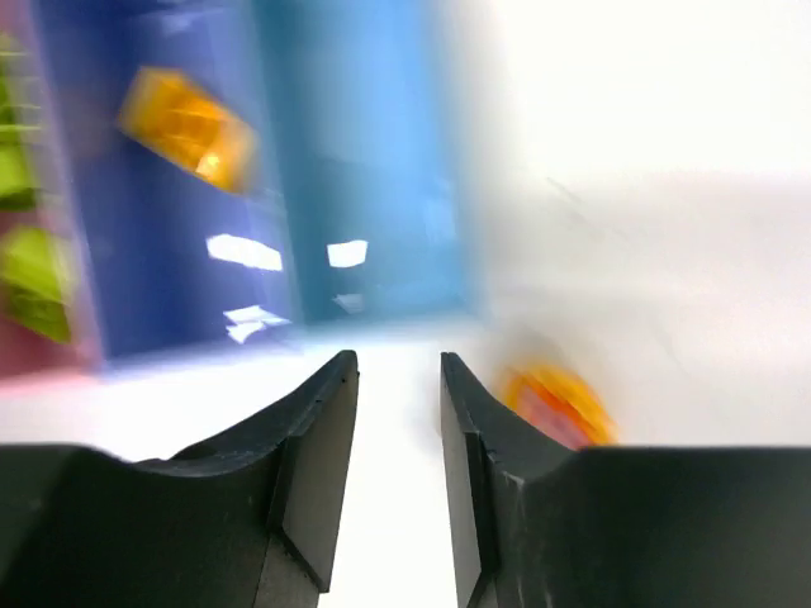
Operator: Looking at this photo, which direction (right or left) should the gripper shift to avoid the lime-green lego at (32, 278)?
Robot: right
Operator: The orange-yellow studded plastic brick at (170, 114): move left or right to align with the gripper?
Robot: right
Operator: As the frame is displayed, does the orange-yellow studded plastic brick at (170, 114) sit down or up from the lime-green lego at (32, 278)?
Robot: up
